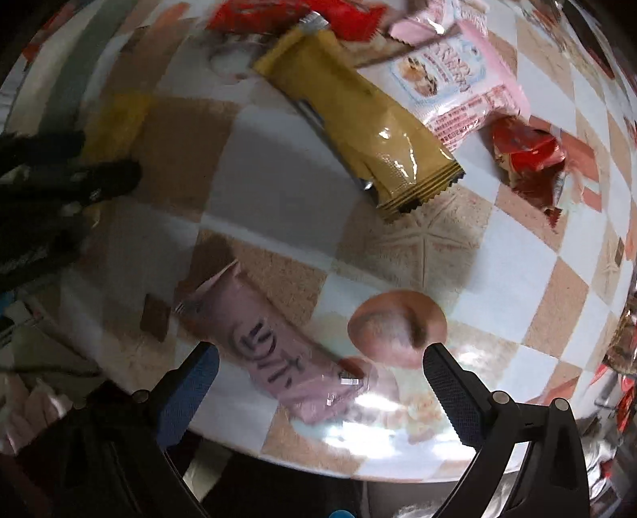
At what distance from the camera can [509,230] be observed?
0.129 meters

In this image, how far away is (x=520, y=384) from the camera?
147 mm

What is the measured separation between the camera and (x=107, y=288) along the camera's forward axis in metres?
0.146

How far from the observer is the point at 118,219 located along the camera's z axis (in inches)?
5.48
